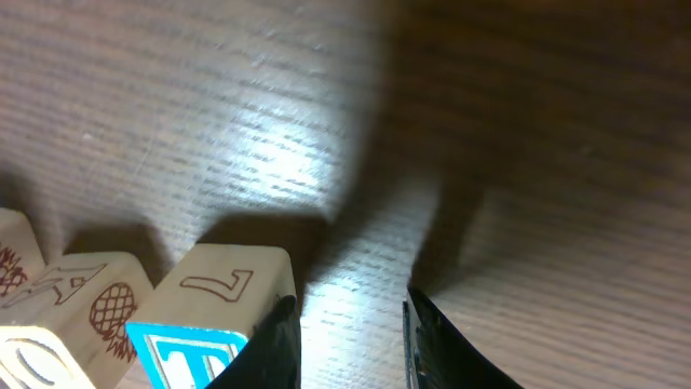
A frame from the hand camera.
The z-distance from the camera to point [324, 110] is 80 mm.
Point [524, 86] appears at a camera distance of 72 mm.
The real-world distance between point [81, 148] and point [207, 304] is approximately 56 mm.
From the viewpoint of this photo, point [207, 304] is 82 mm away.
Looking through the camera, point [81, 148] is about 95 mm away.
